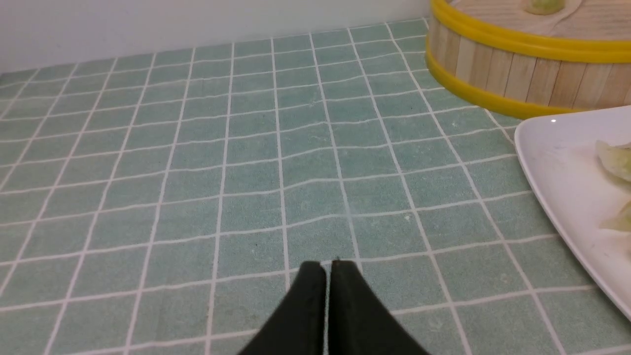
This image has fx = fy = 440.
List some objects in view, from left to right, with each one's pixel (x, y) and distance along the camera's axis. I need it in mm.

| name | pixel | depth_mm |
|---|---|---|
| yellow rimmed wooden basket | [494, 67] | 385 |
| white plate | [556, 154] | 354 |

